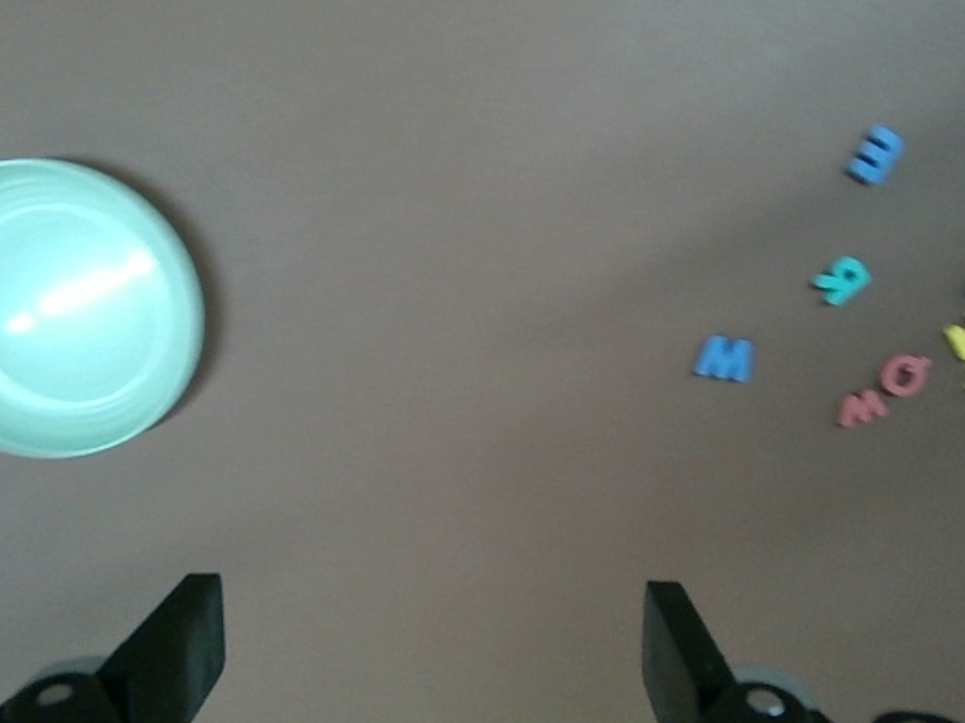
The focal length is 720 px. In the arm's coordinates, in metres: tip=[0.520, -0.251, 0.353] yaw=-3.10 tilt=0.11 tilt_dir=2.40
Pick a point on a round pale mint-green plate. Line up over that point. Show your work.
Round pale mint-green plate: at (45, 305)
Going straight down, the gripper lands at: (425, 348)
Gap right in the image: about -0.263 m
Gap up in the image: about 0.041 m
Image right, in the arm's axes = (cos(yaw), sin(yaw)) = (cos(-3.10), sin(-3.10)) = (-0.999, -0.042)
Image up, in the arm's axes = (-sin(yaw), cos(yaw)) = (0.042, -0.999)
Move = gap right * image right + gap up * image up = -0.263 * (-0.999, -0.042) + 0.041 * (0.042, -0.999) = (0.264, -0.030) m
Goal = tip + move = (0.520, -0.251) + (0.264, -0.030) = (0.784, -0.281) m
Length of the move = sqrt(0.264^2 + (-0.030)^2) = 0.266 m
Lined up before moving (within 0.02 m)? 0.266 >= 0.02, so no
